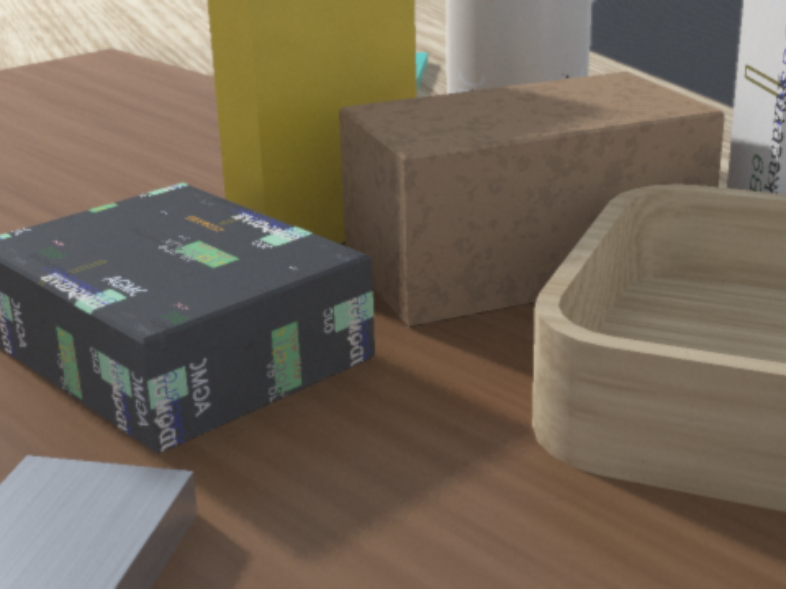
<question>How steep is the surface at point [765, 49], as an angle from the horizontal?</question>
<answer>90°.</answer>
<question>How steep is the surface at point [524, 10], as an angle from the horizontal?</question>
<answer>90°.</answer>
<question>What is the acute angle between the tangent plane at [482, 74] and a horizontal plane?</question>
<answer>90°.</answer>
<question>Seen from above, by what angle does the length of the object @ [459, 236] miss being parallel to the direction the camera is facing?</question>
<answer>70°.</answer>
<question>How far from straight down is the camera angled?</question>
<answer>66°.</answer>
